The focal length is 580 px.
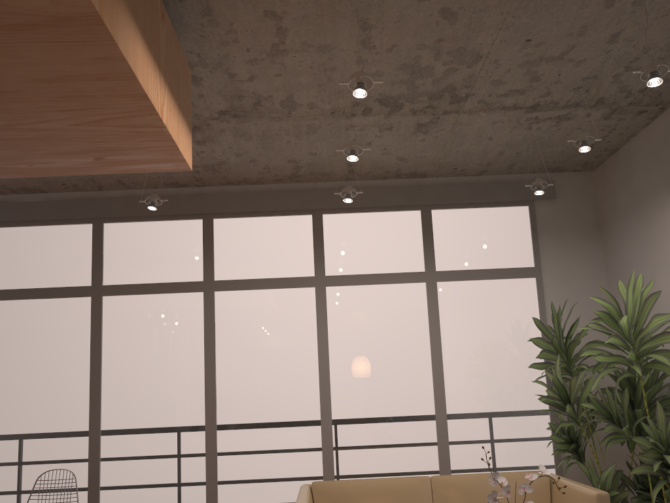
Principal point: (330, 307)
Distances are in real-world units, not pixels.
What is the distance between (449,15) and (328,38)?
679mm

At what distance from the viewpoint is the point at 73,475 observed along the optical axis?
198 inches

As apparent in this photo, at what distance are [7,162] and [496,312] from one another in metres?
4.01

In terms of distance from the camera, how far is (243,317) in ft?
17.2

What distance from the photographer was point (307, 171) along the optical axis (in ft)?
17.0

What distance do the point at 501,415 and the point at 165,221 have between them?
3.54m

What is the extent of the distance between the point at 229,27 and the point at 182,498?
3748 millimetres

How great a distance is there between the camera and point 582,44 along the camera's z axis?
344 centimetres

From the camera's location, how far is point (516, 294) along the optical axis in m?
5.30

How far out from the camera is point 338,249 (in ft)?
17.6

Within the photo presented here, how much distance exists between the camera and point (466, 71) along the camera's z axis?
144 inches

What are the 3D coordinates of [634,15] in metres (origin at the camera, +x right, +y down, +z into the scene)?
(1.68, -1.61, 3.19)

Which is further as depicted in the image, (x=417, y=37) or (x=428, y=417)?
(x=428, y=417)

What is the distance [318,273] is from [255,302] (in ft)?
2.07

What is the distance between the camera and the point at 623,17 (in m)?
3.20

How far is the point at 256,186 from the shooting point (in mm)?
5443

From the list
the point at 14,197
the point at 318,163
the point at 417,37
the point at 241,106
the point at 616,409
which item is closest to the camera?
the point at 417,37

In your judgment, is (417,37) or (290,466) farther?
(290,466)

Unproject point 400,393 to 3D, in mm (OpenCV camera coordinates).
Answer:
(618, 769, 5152)

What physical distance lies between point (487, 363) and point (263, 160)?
8.72 feet

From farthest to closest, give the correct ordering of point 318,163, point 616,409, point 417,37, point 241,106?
point 318,163 > point 241,106 > point 616,409 > point 417,37

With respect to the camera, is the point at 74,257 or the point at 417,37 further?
the point at 74,257

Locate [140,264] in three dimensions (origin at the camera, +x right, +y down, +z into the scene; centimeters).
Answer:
(-175, -39, 531)
